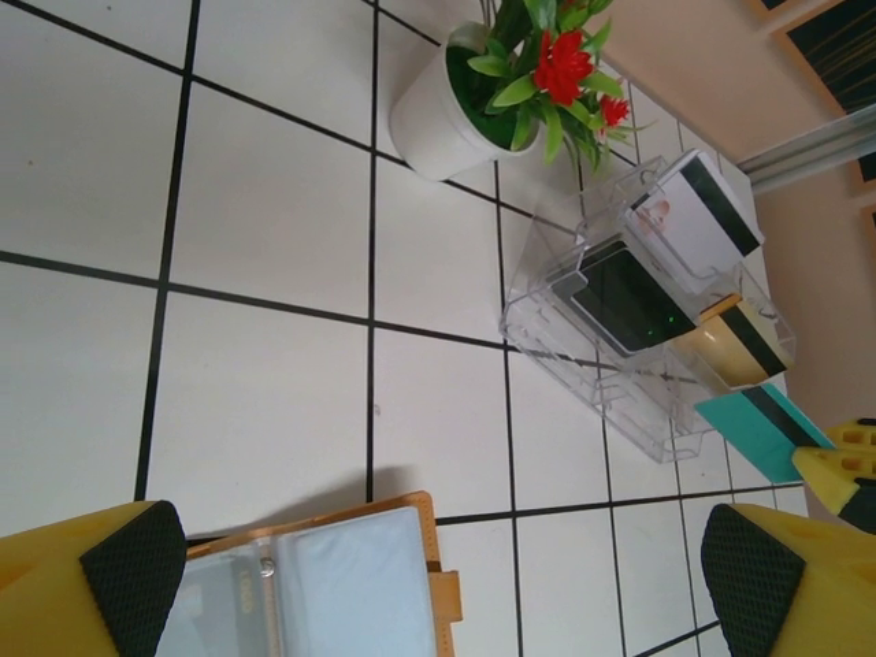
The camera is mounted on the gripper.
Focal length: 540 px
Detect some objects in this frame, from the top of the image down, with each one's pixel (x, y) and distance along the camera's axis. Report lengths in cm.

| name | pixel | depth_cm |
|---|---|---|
| potted plant | [486, 93] | 26.9 |
| clear acrylic card holder | [597, 297] | 33.3 |
| brown binder | [444, 586] | 24.5 |

